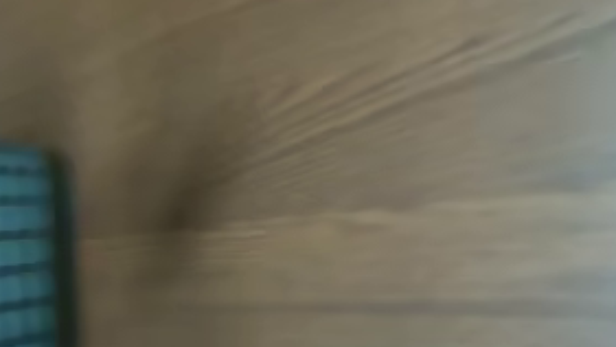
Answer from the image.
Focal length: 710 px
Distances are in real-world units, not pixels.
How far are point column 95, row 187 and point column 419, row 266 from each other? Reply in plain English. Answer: Around 16.8 inches, point to point.
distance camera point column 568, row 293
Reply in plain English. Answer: 19.1 inches from the camera.
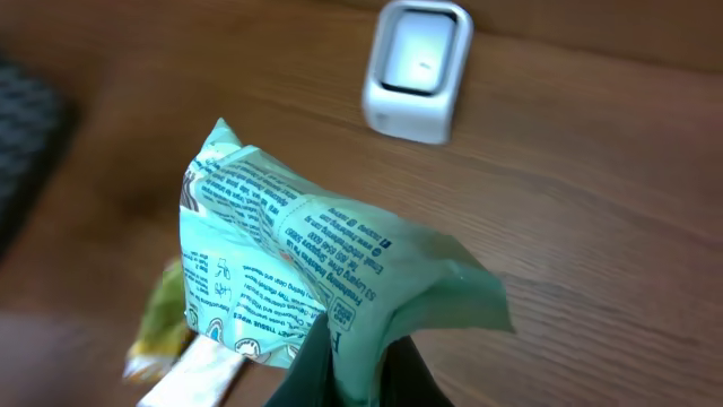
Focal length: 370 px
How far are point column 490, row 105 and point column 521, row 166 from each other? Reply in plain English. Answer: Around 3.1 inches, point to point.
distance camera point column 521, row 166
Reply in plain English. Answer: 15.1 inches from the camera.
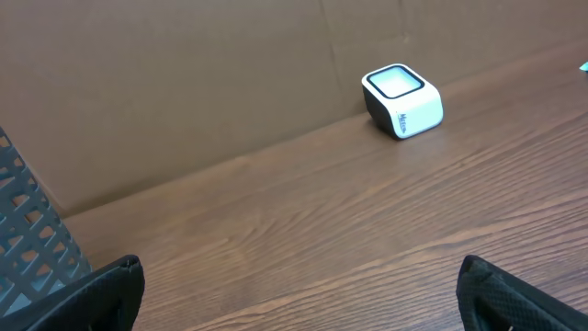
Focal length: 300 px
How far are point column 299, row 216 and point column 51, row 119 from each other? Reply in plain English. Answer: Around 20.7 inches, point to point.
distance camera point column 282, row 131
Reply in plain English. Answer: 24.8 inches from the camera.
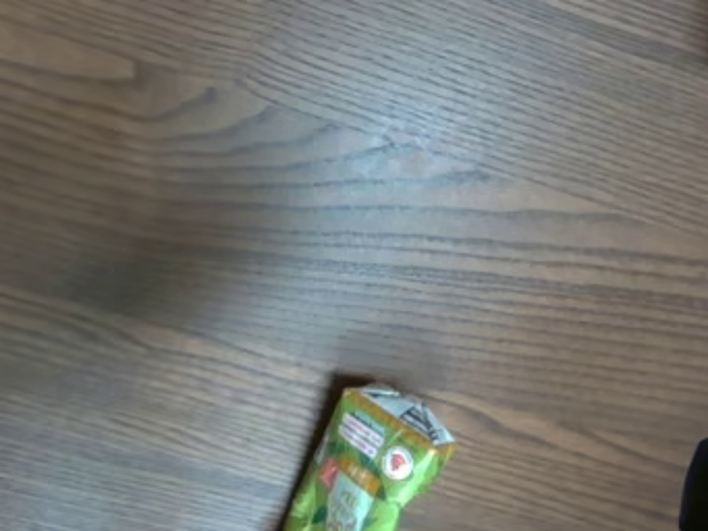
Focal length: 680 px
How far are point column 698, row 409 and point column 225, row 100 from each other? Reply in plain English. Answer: Around 12.8 inches, point to point.
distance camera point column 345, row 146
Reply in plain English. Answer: 13.5 inches from the camera.
